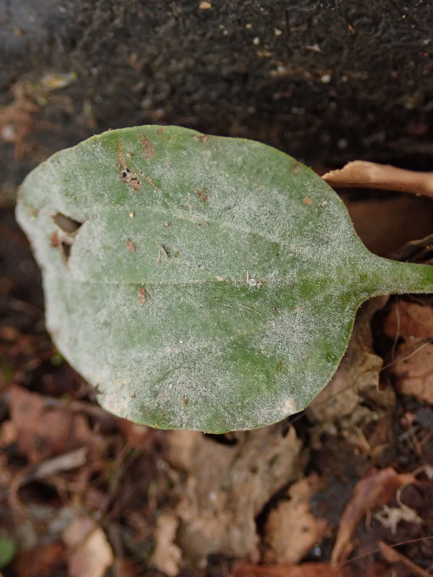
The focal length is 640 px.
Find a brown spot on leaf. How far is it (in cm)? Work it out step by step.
Position in the image: (127, 172)
Edges: (119, 143), (136, 191)
Size in the image = √((136 - 119)² + (191 - 143)²) = 51 px
Actual size ≈ 1.1 cm
Distance from the camera = focal length · actual size / size in the image = 640 · 1.1 / 51 = 13.8 cm
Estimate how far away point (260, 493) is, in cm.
16.4
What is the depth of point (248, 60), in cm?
15.9
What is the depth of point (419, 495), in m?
0.152
